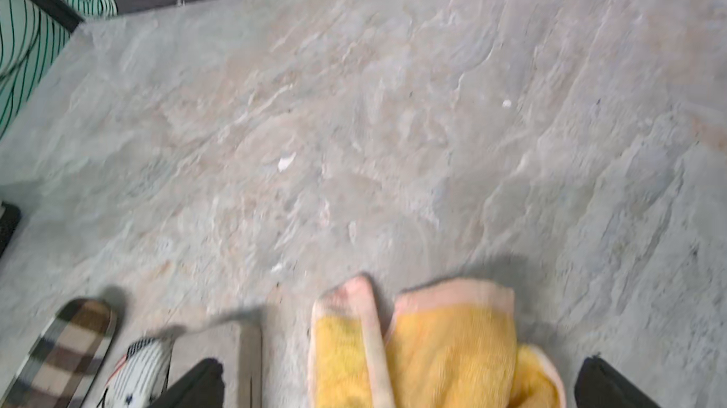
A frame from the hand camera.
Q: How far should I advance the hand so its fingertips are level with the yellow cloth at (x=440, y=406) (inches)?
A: The yellow cloth at (x=440, y=406) is 3.4 inches ahead.
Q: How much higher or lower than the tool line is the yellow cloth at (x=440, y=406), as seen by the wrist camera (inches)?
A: That's 5.6 inches down, gripper frame.
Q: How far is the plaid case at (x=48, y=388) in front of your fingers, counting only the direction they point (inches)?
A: 5.5 inches along the approach axis.
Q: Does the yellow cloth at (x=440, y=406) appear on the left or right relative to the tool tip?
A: Right!
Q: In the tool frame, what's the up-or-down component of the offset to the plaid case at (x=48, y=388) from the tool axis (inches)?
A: Roughly 8.2 inches down.
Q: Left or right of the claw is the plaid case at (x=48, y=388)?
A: I'm going with left.
